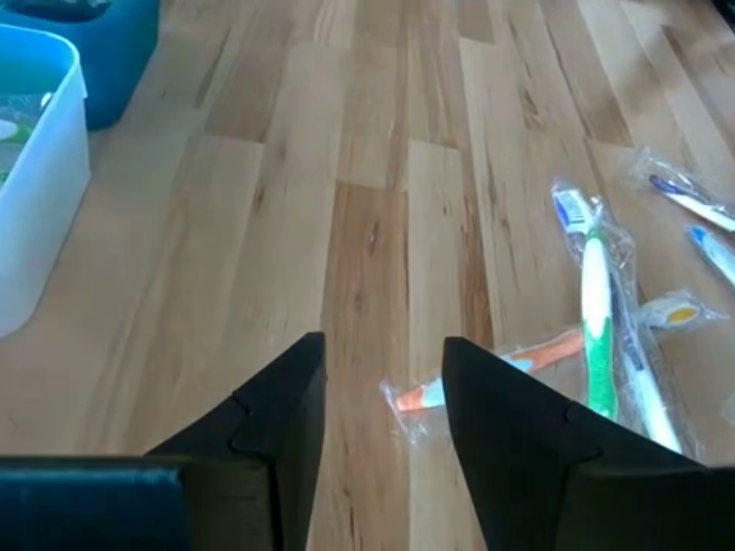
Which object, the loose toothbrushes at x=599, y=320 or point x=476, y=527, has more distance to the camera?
The loose toothbrushes at x=599, y=320
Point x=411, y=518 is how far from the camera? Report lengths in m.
0.199 m
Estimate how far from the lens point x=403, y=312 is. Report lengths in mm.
256 mm
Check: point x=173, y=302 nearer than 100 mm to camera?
Nope
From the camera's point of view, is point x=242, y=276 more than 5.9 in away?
Yep
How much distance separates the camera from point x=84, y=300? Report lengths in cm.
21.9 cm
